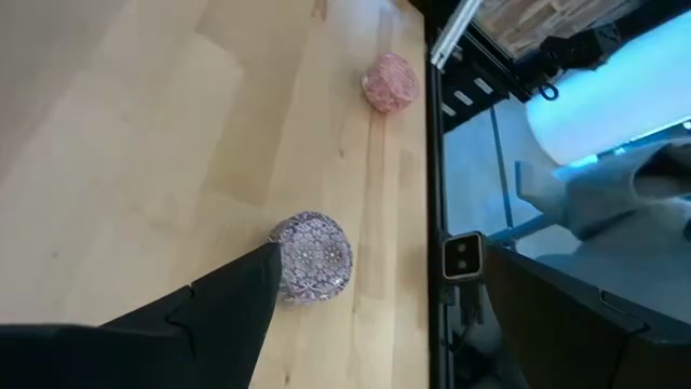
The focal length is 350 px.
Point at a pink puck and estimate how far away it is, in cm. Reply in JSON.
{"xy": [389, 82], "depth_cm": 37.6}
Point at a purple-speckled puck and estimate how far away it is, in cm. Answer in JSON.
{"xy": [314, 254], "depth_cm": 24.1}
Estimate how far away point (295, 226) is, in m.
0.240
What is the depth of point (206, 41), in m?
0.297
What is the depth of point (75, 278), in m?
0.189
